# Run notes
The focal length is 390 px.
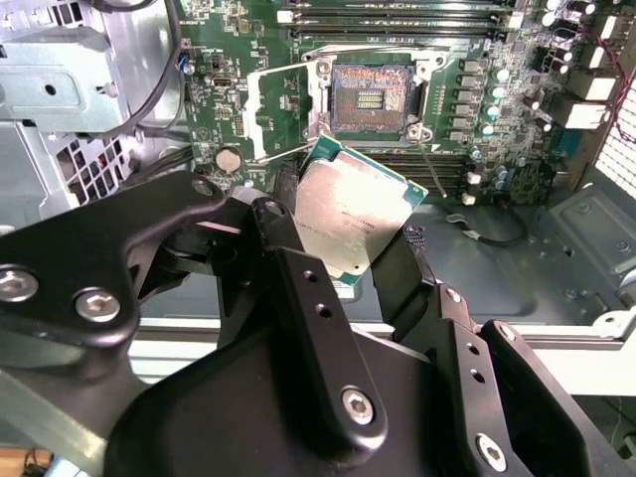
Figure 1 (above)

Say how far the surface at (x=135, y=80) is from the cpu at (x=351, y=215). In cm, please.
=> 25.1 centimeters.
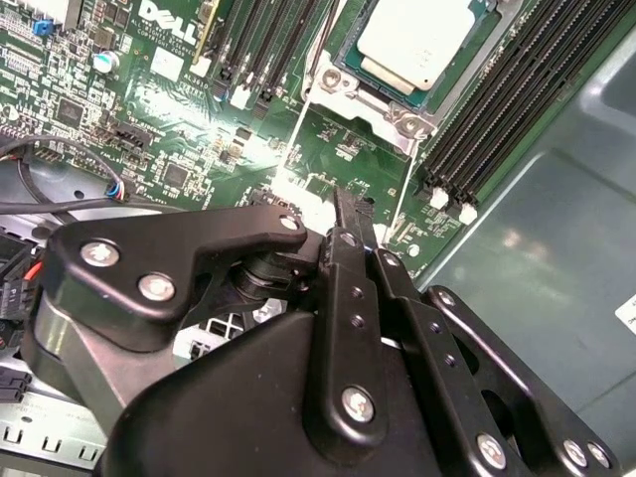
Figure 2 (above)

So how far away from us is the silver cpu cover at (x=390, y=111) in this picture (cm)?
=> 19.7 centimeters.
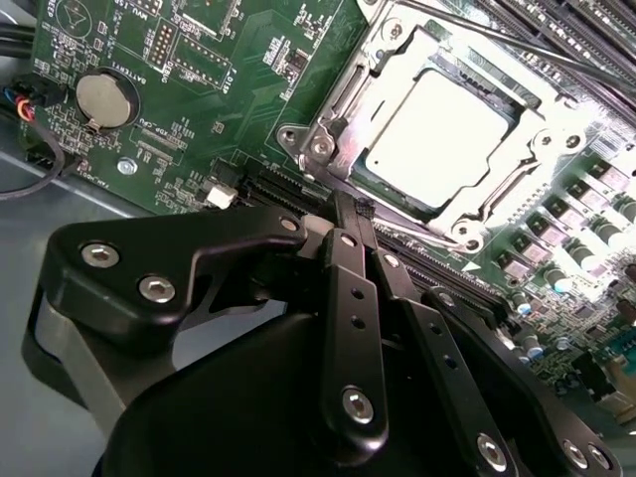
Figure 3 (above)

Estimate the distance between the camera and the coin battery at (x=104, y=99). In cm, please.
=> 14.5 centimeters.
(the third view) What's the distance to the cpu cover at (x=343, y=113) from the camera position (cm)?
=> 14.3 centimeters.
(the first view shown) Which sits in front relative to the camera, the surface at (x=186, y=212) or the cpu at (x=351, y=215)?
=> The surface at (x=186, y=212).
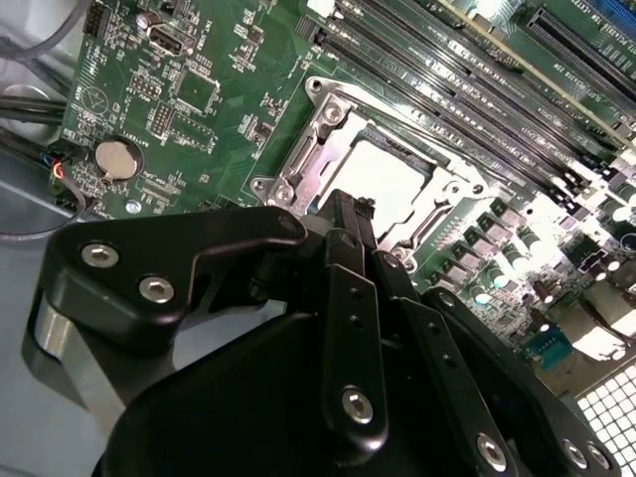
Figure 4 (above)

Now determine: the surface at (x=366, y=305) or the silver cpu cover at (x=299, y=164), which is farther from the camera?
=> The silver cpu cover at (x=299, y=164).
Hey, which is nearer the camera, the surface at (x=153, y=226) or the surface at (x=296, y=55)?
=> The surface at (x=153, y=226).
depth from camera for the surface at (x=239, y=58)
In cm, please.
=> 17.0 centimeters.
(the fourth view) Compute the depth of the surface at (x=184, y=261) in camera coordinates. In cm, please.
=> 8.0 centimeters.
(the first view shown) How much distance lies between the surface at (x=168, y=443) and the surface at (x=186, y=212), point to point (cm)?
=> 5.5 centimeters.
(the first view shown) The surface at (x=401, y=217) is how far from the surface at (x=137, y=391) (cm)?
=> 10.9 centimeters.
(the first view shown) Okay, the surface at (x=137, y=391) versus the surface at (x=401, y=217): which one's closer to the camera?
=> The surface at (x=137, y=391).
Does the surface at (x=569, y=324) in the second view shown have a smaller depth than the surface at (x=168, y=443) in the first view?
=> No.
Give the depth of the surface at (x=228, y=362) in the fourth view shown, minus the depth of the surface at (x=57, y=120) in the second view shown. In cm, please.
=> -12.9 centimeters.
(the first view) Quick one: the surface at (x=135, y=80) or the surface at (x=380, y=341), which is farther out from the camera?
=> The surface at (x=135, y=80).
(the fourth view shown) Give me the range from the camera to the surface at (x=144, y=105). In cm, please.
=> 18.1 centimeters.
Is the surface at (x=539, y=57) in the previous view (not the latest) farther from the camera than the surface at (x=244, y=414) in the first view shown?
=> Yes.
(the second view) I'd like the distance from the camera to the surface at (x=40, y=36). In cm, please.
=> 17.8 centimeters.
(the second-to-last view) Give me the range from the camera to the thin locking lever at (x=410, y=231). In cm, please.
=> 17.2 centimeters.
